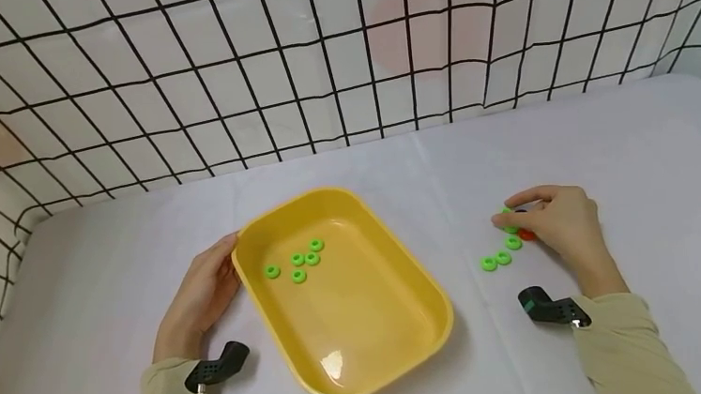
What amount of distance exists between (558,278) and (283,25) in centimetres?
42.8

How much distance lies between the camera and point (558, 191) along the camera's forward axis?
0.49 m

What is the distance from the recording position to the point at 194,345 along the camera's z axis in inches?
18.71

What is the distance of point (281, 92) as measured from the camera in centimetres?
57.2

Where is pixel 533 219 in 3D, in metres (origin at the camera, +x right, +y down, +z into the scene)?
(0.194, 0.026, 0.496)

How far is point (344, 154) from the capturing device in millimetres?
660

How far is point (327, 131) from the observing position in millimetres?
637

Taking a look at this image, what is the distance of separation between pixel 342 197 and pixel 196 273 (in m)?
0.18

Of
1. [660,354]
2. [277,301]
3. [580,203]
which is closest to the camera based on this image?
[660,354]

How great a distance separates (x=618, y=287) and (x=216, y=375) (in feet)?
1.27

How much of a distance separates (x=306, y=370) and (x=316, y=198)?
0.20 m

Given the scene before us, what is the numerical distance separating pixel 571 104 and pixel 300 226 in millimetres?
432

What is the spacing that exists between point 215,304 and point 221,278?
0.107 feet

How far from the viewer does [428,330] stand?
1.535 feet

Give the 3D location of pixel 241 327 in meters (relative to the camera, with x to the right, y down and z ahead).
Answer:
(-0.123, 0.162, 0.510)

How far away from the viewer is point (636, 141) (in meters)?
0.60

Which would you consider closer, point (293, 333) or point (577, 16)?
point (293, 333)

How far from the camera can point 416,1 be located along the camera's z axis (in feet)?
1.67

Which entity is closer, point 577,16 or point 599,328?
point 599,328

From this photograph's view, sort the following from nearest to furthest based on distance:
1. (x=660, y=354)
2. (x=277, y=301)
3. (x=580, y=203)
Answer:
1. (x=660, y=354)
2. (x=580, y=203)
3. (x=277, y=301)

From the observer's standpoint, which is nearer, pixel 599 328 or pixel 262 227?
pixel 599 328

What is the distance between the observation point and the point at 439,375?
1.500ft

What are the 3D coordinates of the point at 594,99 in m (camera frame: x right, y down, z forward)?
(0.345, -0.155, 0.655)
